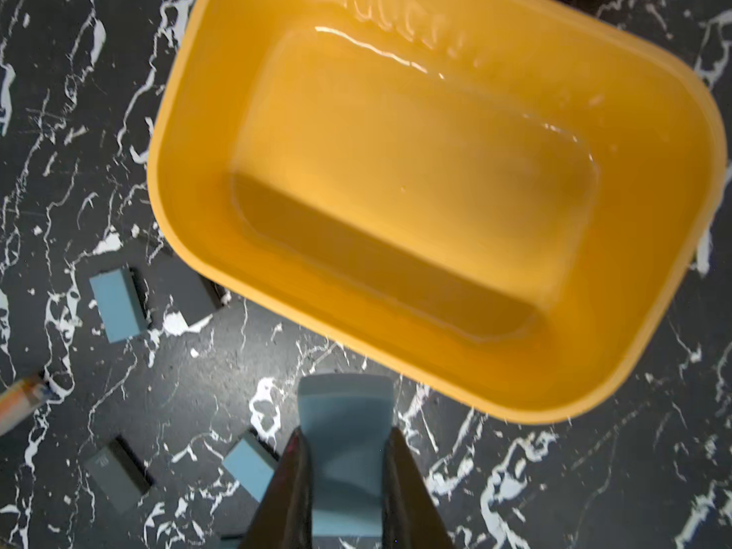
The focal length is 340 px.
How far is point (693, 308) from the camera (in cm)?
20.7
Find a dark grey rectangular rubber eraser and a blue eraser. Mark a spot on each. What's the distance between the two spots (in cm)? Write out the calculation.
Dark grey rectangular rubber eraser: at (114, 470), depth ≈ 24.0 cm
Blue eraser: at (114, 288), depth ≈ 22.8 cm
Offset across the image ≈ 12.3 cm
Depth offset = 24.0 - 22.8 = 1.2 cm
Straight-line distance = √(offset across the image² + depth offset²) = √(12.3² + 1.2²) = 12.4 cm
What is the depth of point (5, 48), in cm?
23.2
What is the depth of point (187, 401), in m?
0.240
